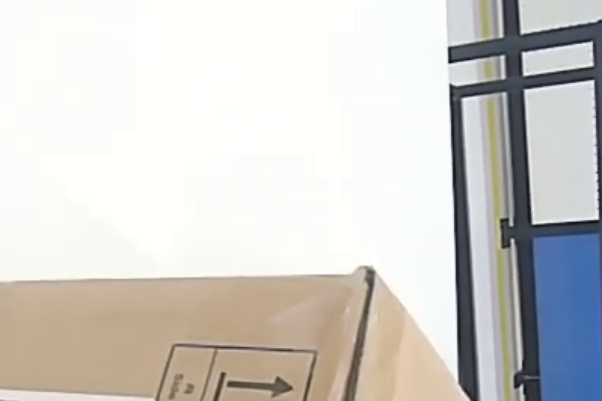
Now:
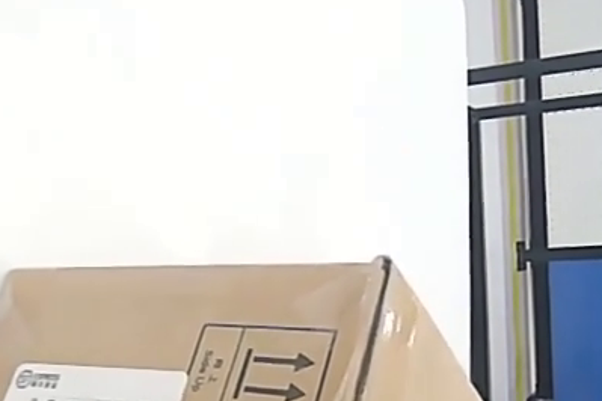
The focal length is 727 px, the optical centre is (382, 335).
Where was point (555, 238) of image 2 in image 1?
[539, 215]
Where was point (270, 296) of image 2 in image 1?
[244, 313]
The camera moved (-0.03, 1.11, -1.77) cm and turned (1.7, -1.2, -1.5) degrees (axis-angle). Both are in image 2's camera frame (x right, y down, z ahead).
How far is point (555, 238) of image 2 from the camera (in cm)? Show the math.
In image 1: (539, 215)
Lens distortion: small
Corrected for the turn = (539, 215) rotated by (-1.7, 1.2, 1.5) degrees = (557, 241)
Shift in y = 241 − 238 = 3 px, too small to triangulate
Depth ≈ 323.1 cm
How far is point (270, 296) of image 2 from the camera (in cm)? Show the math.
In image 1: (244, 313)
Lens distortion: small
Corrected for the turn = (244, 313) rotated by (-1.7, 1.2, 1.5) degrees = (260, 331)
Shift in y = 331 − 296 = 35 px
Pixels from centre = 331 − 335 = -4 px
Depth = (focal length × move down − pixels from centre × move ahead) ÷ shift = (727 × 1.11 − (-4) × (-1.77)) ÷ 35 = (806.97 − 7.08) ÷ 35 = 799.89 ÷ 35 = 22.9 cm
